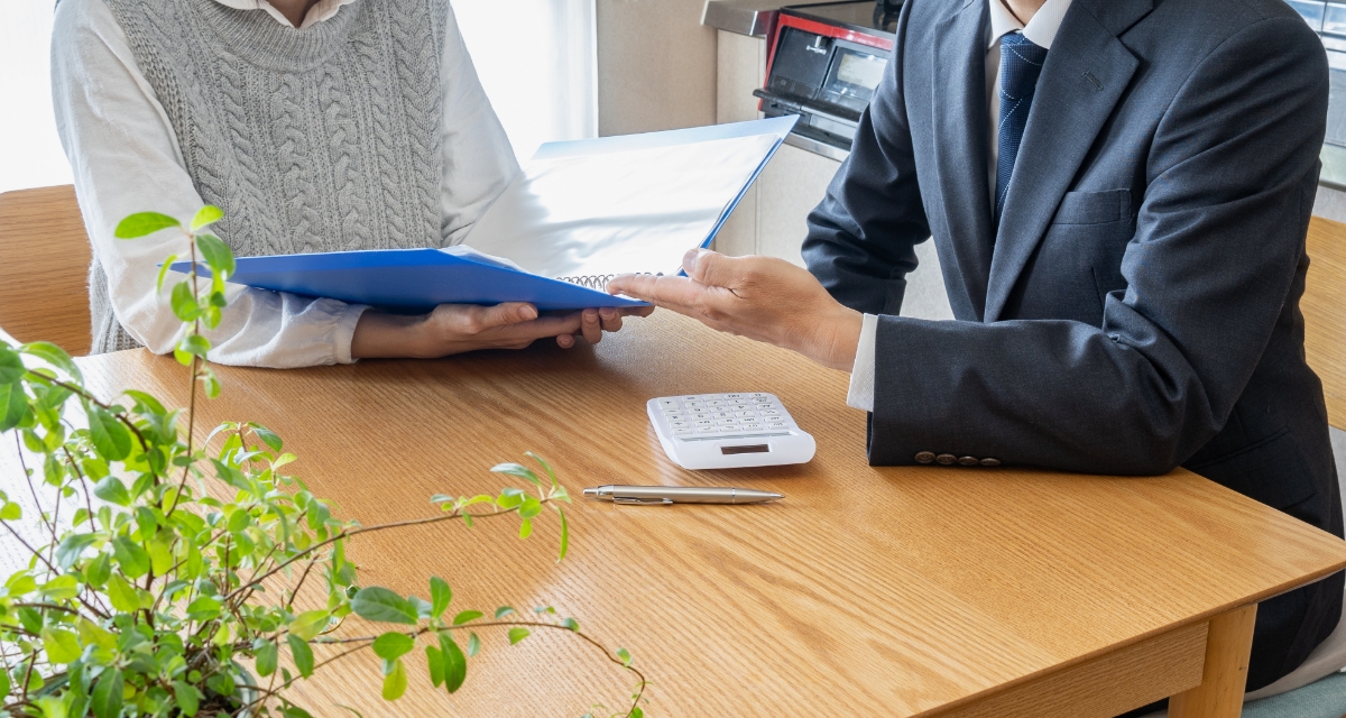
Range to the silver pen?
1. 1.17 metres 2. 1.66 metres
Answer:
1.
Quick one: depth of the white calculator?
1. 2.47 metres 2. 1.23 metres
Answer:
2.
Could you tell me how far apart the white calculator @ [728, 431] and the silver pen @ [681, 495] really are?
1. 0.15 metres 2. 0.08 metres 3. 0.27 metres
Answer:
2.
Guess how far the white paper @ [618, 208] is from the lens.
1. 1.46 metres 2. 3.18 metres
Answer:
1.
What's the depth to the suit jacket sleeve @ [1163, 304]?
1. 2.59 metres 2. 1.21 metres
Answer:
2.
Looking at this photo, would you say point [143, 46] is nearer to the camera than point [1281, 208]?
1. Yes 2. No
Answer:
2.
